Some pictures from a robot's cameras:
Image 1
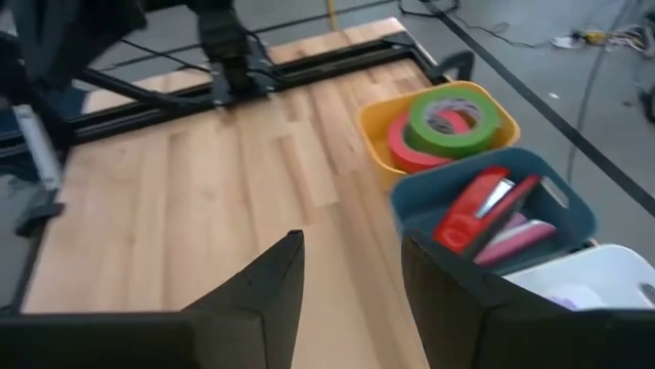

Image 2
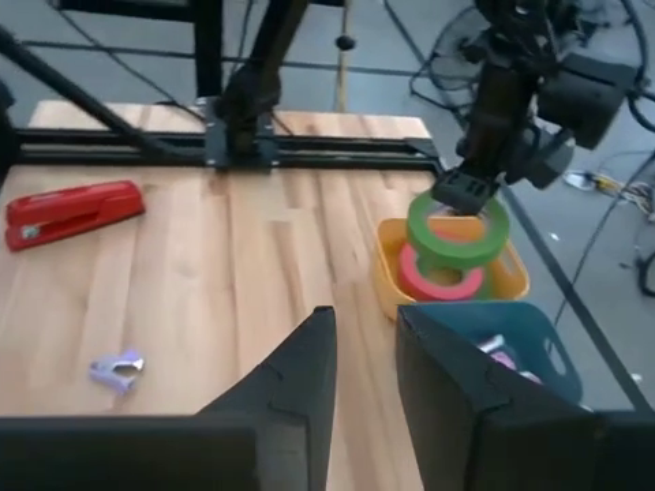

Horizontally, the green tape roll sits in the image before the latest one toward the right.
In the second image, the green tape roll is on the right.
